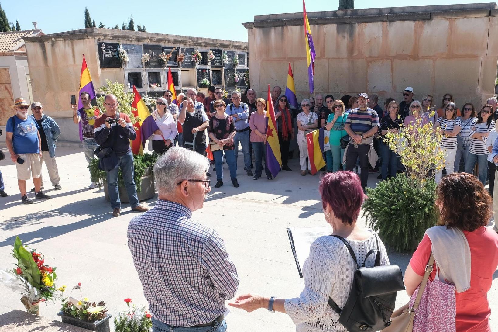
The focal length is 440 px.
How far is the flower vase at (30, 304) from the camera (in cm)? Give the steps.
Endpoints: (21, 301), (40, 301)
Actual size ≈ 16.4 cm
Size in the image = 40 − 21 = 19 px
Distance = focal length × actual size ÷ size in the image = 440 × 16.4 ÷ 19 = 379.8 cm
